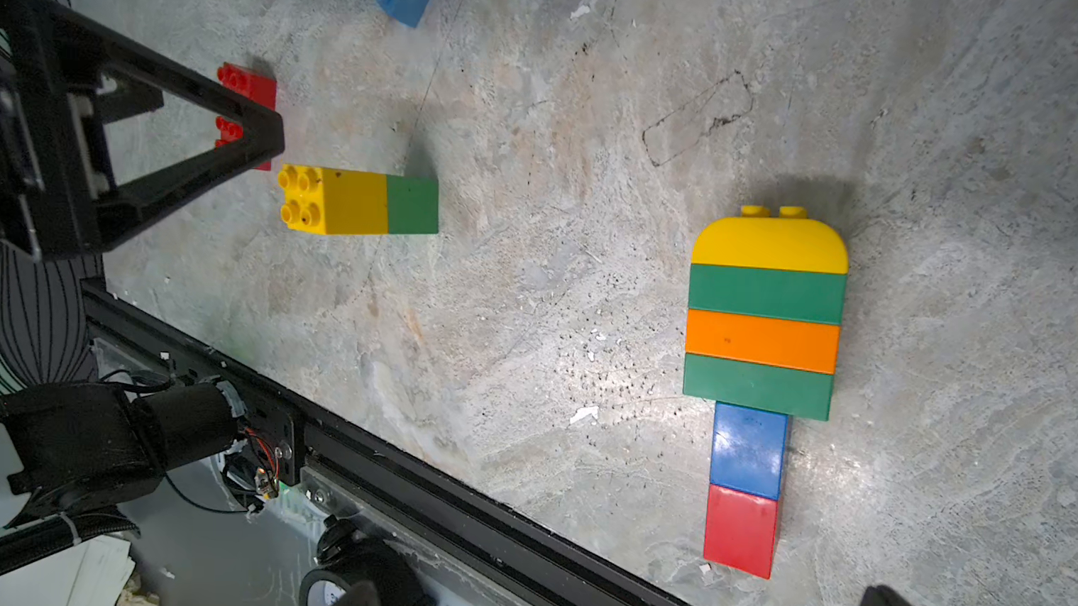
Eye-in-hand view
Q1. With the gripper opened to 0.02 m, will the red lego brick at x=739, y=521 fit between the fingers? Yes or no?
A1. No.

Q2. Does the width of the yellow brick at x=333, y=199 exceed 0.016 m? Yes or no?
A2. Yes.

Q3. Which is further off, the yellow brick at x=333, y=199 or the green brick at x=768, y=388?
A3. The yellow brick.

